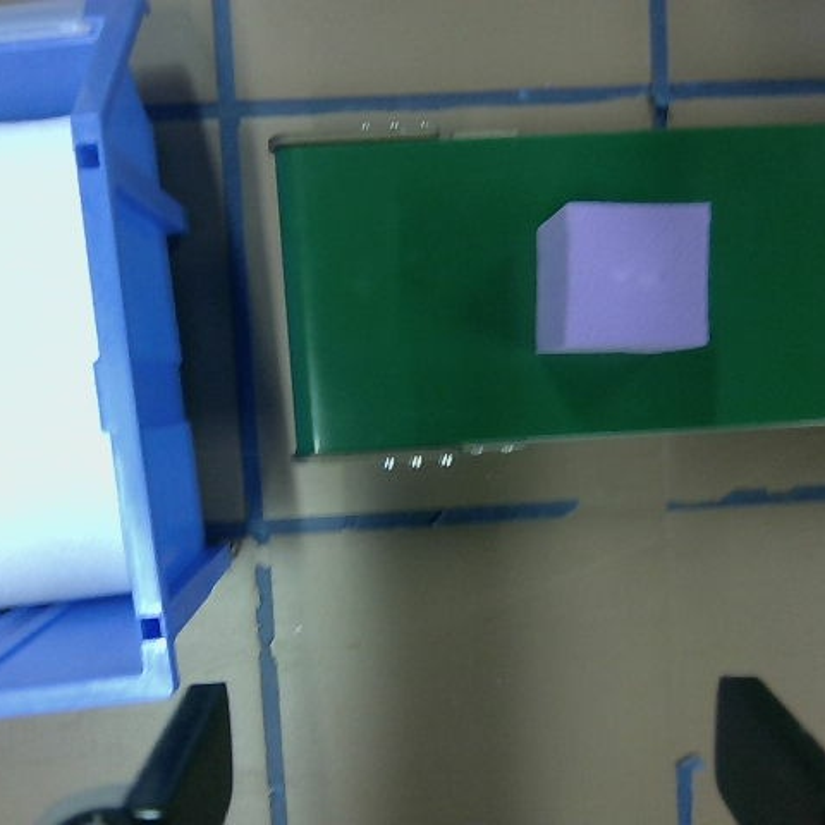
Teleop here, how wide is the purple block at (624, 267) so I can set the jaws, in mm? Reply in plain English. The real-world width of the purple block at (624, 267) is close to 74 millimeters.
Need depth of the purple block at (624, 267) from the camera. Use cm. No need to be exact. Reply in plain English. The depth of the purple block at (624, 267) is 34 centimeters.
